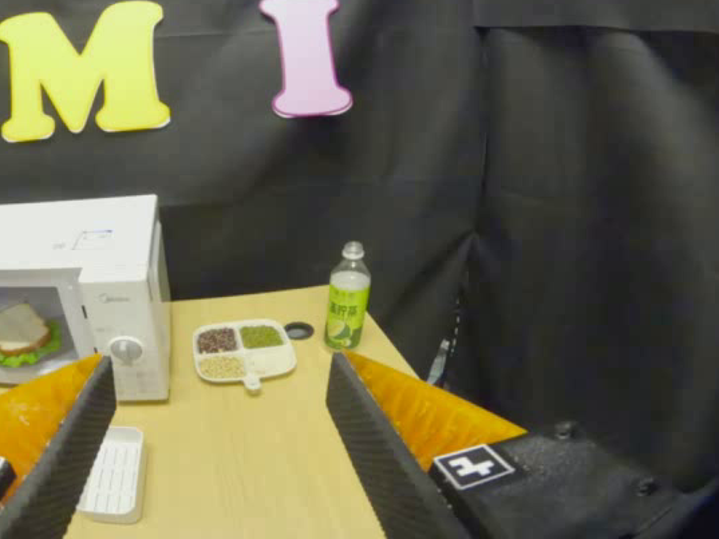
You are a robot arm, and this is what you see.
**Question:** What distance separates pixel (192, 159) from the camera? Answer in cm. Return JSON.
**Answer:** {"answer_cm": 78.7}

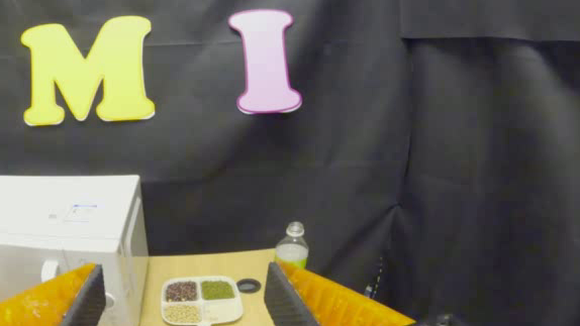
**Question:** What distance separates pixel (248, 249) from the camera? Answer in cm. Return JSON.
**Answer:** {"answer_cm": 93.6}

